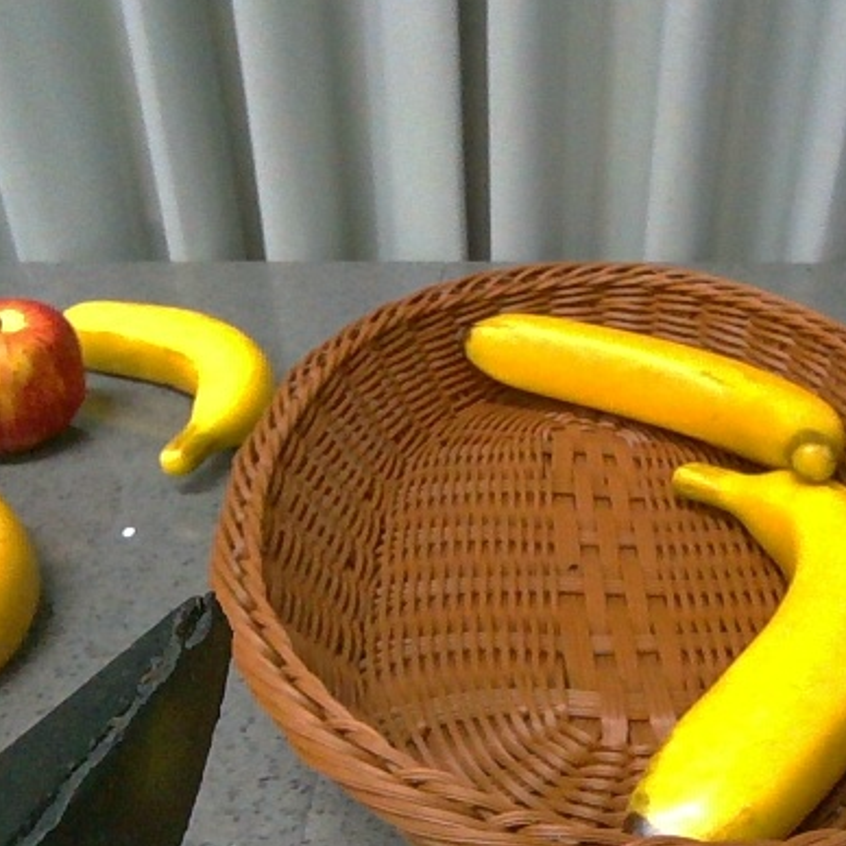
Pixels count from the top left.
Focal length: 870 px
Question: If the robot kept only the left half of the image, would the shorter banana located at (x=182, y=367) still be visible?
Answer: yes

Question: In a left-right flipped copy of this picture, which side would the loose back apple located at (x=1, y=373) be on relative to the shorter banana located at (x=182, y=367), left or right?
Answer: right

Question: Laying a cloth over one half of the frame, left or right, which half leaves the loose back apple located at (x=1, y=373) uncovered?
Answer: right

